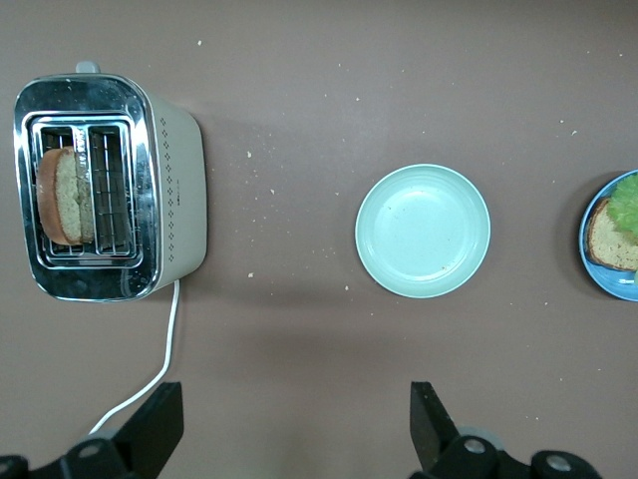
- Which side edge of the image is the toaster not close to, right or left?
= right
- Suppose a toy car drives from the blue plate at pixel (422, 230) straight to the photo's right side. Does it have to cross the middle of the photo?
= no
- Moving the toaster which way, right or left, would make it less off-centre in the picture?
= right
